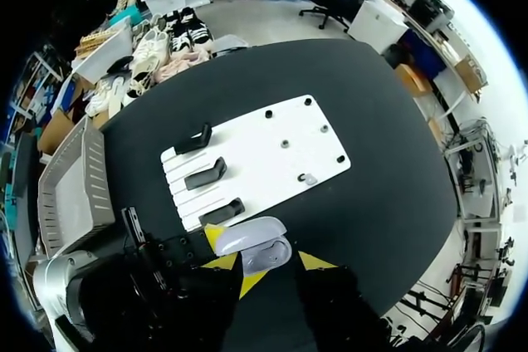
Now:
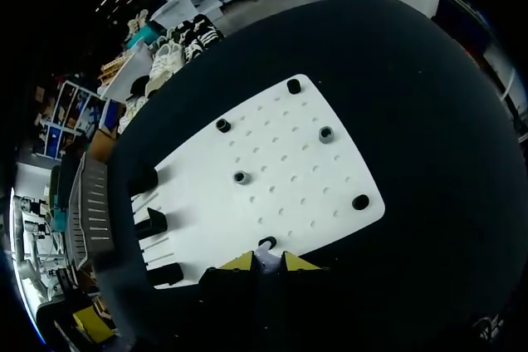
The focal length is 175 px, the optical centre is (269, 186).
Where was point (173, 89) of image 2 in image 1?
[206, 77]
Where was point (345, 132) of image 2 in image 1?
[331, 128]
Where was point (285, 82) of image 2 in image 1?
[303, 98]
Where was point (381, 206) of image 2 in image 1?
[349, 162]
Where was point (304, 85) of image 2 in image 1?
[313, 102]
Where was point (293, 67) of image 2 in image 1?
[303, 86]
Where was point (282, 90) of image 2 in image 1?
[300, 102]
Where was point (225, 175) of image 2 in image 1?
[273, 142]
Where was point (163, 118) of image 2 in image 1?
[199, 97]
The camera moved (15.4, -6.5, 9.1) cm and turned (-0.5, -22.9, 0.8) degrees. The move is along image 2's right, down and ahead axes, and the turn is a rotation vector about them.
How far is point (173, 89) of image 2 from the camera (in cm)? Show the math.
Match in image 1: (206, 77)
Lens distortion: too large to triangulate
Depth ≈ 23.3 cm
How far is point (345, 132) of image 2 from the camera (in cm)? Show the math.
Match in image 1: (331, 128)
Lens distortion: too large to triangulate
Depth ≈ 13.5 cm
